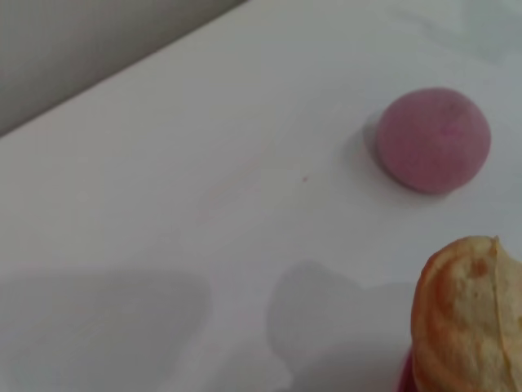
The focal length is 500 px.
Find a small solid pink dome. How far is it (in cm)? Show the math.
Pixel: (434, 134)
Edge pixels: (387, 109), (479, 170)
Apparent size = sqrt((479 - 387)**2 + (170 - 109)**2) = 110 px
True size ~ 6.5 cm
Distance from the camera = focal length * true size / apparent size = 500 * 6.5 / 110 = 29.5 cm
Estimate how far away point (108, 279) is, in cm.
25.1
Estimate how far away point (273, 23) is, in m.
0.365
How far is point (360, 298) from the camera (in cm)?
26.4
